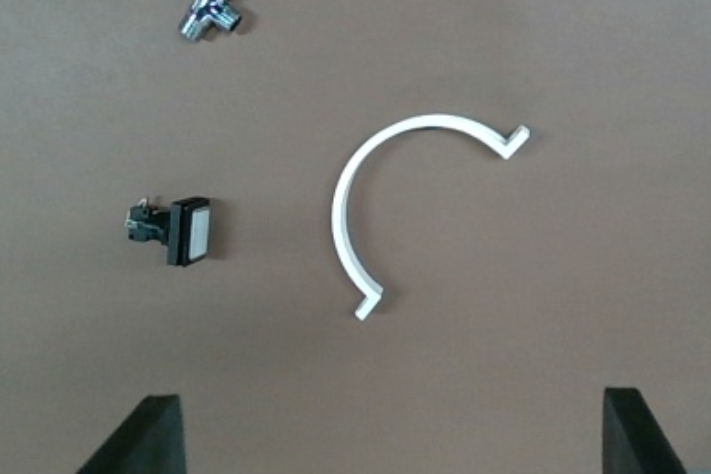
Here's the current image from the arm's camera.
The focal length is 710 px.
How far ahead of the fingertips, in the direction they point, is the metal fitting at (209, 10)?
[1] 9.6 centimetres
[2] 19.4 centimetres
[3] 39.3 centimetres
[3]
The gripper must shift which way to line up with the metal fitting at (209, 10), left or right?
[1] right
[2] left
[2]
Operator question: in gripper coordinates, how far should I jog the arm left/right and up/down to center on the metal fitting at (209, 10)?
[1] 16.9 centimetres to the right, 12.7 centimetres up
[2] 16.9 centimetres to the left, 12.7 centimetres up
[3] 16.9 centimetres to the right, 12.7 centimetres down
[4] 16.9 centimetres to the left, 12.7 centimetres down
[2]
